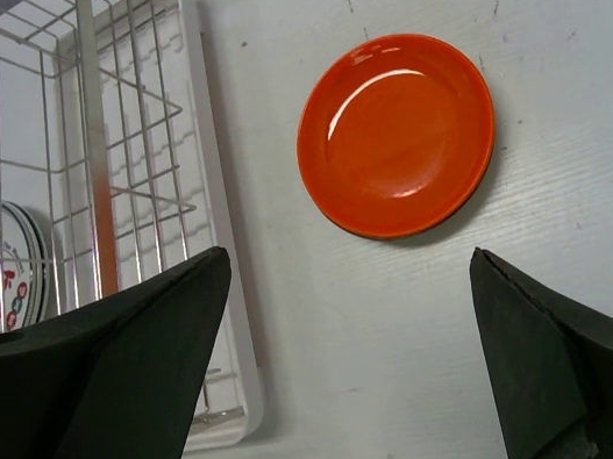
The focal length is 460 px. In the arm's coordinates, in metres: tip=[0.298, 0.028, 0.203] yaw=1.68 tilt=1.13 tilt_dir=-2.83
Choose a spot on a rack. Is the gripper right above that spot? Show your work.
Rack: pixel (64, 148)
Where the gripper would land: (466, 280)
Offset right in the image ≈ -0.401 m
Offset up in the image ≈ 0.135 m
Image right, in the arm's axes = (cos(yaw), sin(yaw)) = (cos(1.68), sin(1.68)) = (-0.109, 0.994)
Image up, in the arm's axes = (-sin(yaw), cos(yaw)) = (-0.994, -0.109)
Move = offset right × image right + offset up × image up = -0.401 × (-0.109, 0.994) + 0.135 × (-0.994, -0.109) = (-0.090, -0.413) m
Target = tip + move = (0.298, 0.028) + (-0.090, -0.413) = (0.208, -0.385) m
Length of the move = √((-0.090)² + (-0.413)²) = 0.423 m
Lined up (within 0.02 m)? 0.423 ≥ 0.02, so no
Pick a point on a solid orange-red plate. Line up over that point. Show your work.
Solid orange-red plate: pixel (398, 126)
Where the gripper would land: (466, 280)
Offset right in the image ≈ -0.044 m
Offset up in the image ≈ 0.114 m
Image right, in the arm's axes = (cos(yaw), sin(yaw)) = (cos(1.68), sin(1.68)) = (-0.109, 0.994)
Image up, in the arm's axes = (-sin(yaw), cos(yaw)) = (-0.994, -0.109)
Move = offset right × image right + offset up × image up = -0.044 × (-0.109, 0.994) + 0.114 × (-0.994, -0.109) = (-0.109, -0.056) m
Target = tip + move = (0.298, 0.028) + (-0.109, -0.056) = (0.189, -0.028) m
Length of the move = √((-0.109)² + (-0.056)²) = 0.123 m
Already lined up (within 0.02 m)? 0.123 ≥ 0.02, so no
